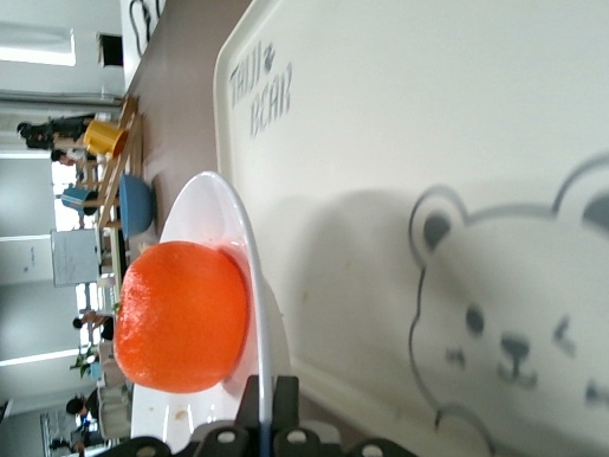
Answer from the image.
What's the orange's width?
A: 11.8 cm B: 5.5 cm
B
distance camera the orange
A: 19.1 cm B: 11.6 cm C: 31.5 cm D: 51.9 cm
A
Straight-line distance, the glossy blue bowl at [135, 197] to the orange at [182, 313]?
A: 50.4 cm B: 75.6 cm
B
